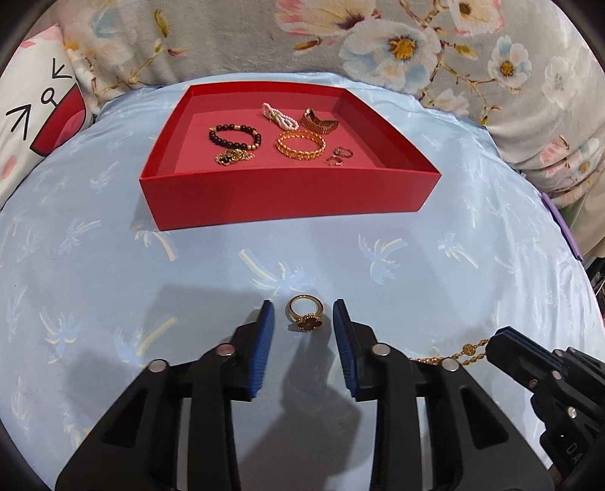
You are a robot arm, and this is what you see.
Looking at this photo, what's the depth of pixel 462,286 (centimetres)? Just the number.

16.6

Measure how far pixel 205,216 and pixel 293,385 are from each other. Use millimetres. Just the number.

123

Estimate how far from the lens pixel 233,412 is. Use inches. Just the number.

3.6

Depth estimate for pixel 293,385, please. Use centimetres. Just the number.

10.6

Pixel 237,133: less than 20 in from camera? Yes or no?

yes

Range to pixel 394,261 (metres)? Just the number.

0.171

